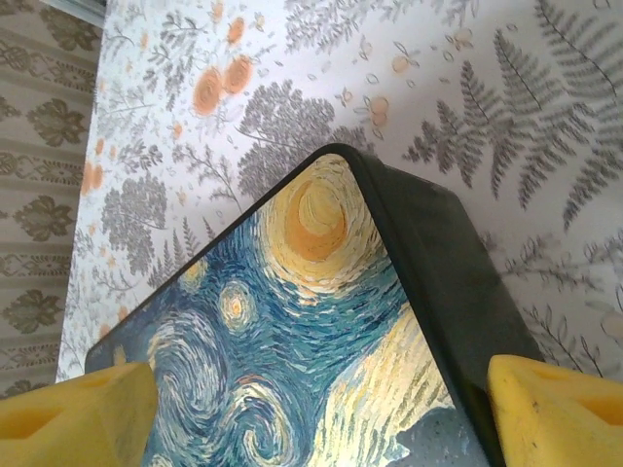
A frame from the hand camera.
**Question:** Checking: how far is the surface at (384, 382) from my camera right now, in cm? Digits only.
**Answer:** 10

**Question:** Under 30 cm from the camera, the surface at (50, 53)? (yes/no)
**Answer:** no

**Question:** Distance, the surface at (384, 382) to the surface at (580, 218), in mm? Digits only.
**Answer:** 109

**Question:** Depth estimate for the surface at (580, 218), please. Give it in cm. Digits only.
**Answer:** 15

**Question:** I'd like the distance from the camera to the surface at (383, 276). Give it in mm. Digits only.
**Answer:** 106

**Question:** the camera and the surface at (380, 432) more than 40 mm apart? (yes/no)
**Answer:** yes

